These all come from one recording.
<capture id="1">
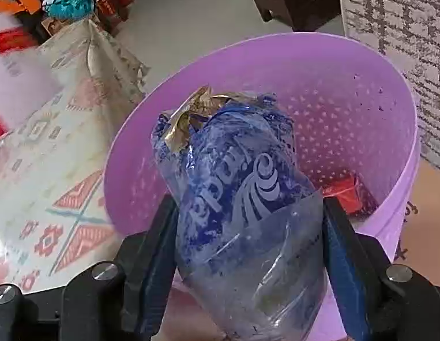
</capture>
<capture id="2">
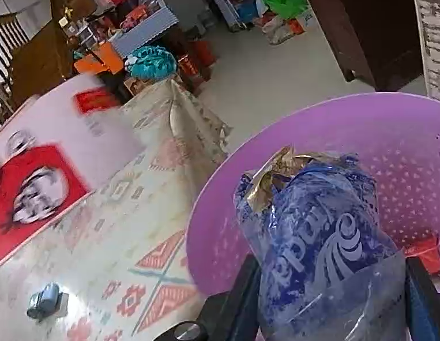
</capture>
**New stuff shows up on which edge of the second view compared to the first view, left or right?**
left

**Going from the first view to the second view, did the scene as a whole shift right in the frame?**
yes

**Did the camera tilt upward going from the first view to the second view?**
yes

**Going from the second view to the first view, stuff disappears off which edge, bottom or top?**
top

